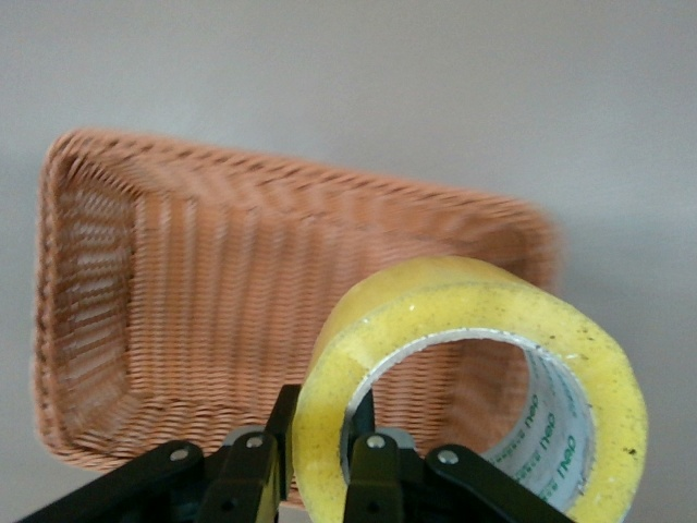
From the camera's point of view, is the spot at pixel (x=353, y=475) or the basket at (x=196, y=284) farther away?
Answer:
The basket at (x=196, y=284).
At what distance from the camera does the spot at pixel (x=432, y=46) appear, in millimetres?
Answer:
312 millimetres.
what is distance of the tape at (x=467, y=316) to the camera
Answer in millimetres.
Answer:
122 millimetres.
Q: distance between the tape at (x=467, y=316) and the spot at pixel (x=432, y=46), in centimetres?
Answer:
26.2 centimetres.
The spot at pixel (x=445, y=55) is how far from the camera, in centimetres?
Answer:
31.3 centimetres.
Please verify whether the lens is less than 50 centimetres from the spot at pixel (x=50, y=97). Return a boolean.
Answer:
True
